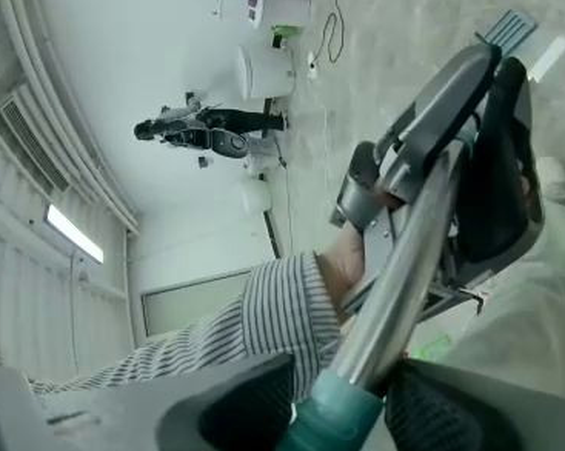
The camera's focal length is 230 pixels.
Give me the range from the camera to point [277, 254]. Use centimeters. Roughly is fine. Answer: 394 centimeters
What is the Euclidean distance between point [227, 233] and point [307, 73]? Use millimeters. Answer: 2984 millimeters
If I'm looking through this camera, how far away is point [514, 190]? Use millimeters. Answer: 83 millimeters
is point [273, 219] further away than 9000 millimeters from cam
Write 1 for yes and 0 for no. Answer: 0
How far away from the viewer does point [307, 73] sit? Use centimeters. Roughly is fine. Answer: 177 centimeters
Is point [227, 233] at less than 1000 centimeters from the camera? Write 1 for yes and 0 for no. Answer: 1
